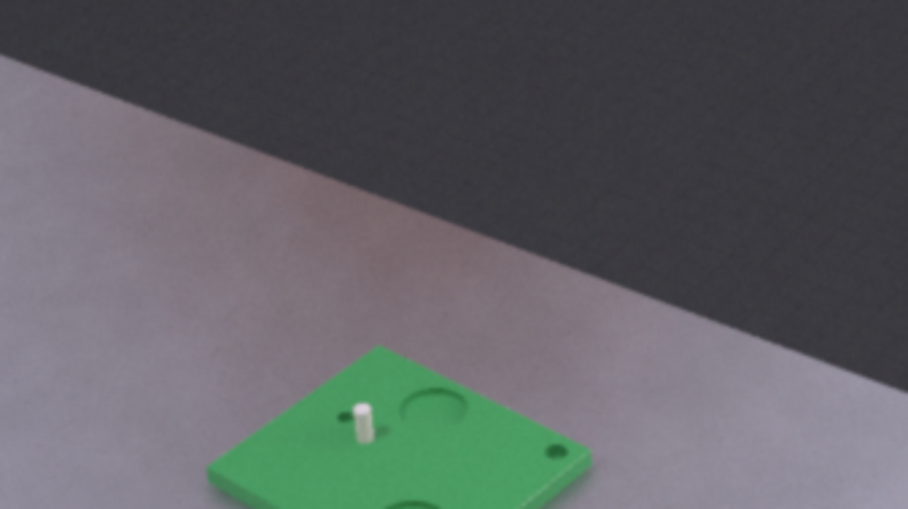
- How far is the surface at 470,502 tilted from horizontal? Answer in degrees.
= 0
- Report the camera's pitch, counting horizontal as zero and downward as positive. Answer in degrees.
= 34
